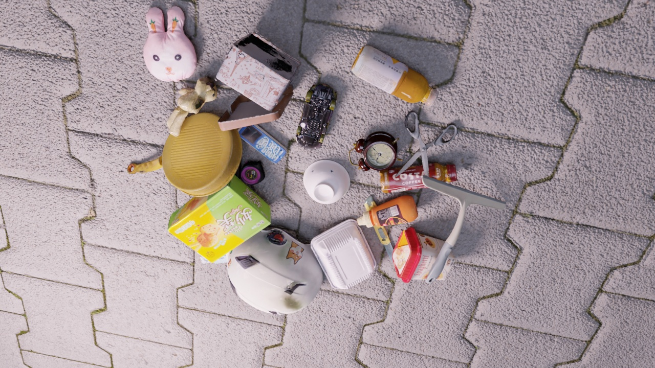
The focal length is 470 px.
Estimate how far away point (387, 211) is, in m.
1.123
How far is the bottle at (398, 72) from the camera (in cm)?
99.3
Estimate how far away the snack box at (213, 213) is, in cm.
117.8
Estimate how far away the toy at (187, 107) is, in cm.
106.8
